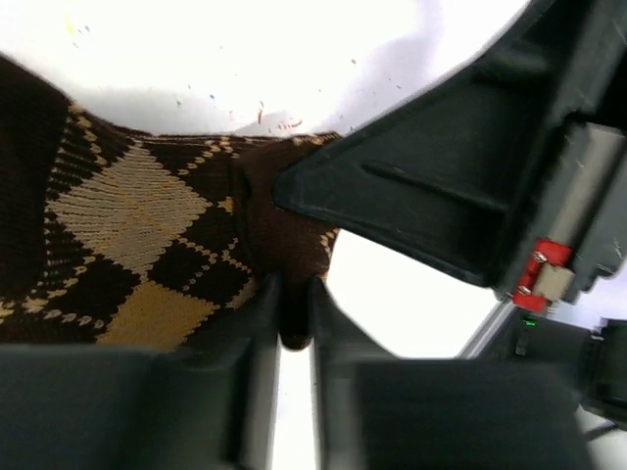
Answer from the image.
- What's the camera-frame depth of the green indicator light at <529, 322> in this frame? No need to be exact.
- Around 37 cm
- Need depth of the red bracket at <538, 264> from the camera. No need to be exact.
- Around 10 cm
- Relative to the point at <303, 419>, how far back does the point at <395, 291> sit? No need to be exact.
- Around 4 cm
